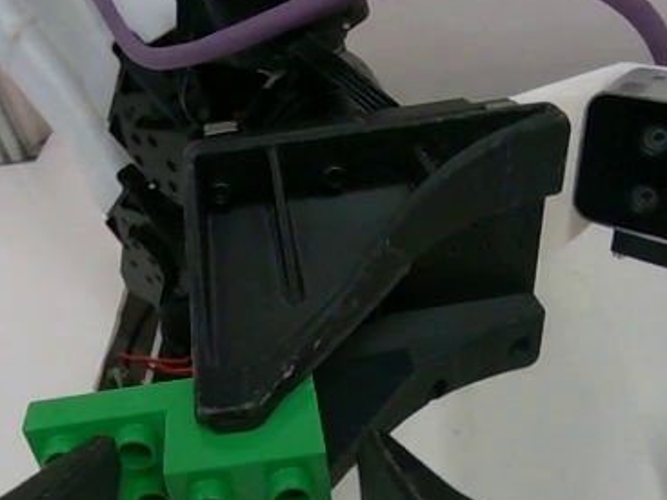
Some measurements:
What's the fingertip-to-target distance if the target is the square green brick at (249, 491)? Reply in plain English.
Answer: The gap from the gripper tips to the square green brick at (249, 491) is around 1.1 centimetres.
